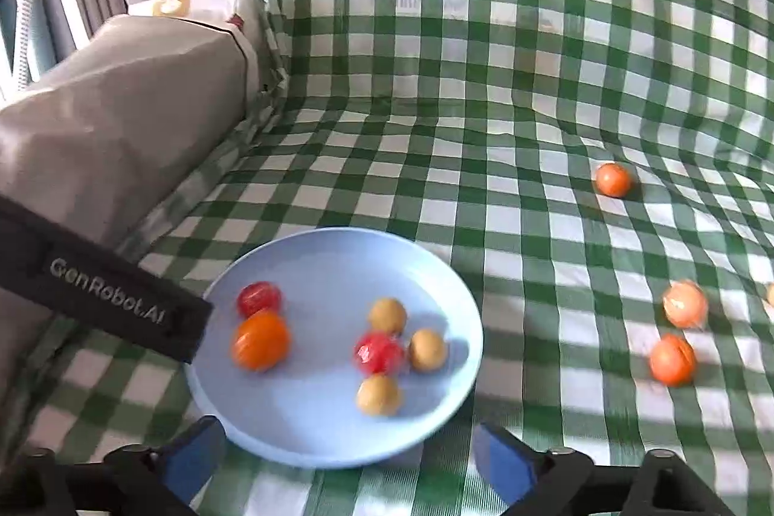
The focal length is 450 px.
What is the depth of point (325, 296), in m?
0.339
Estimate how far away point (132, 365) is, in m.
0.312
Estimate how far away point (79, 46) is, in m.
0.603
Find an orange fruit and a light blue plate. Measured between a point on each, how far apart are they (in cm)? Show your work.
Orange fruit: at (262, 340), depth ≈ 29.0 cm
Light blue plate: at (295, 414), depth ≈ 28.0 cm
Offset in the image plane ≈ 5.1 cm
Depth offset = 29.0 − 28.0 = 1.0 cm
Total distance = √(offset in the image plane² + depth offset²) = √(5.1² + 1.0²) = 5.2 cm
